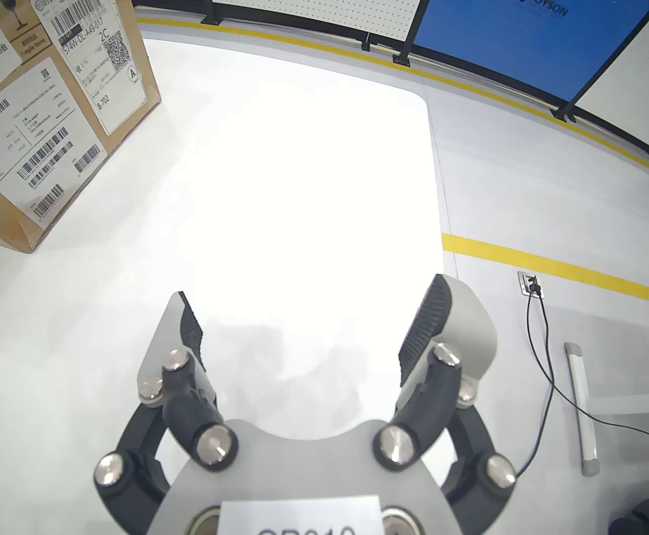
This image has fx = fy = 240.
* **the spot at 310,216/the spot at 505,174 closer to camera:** The spot at 310,216
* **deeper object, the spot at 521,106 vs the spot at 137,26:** The spot at 521,106
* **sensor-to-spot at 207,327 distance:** 193 mm
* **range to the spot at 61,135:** 188 mm
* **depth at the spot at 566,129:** 1765 mm
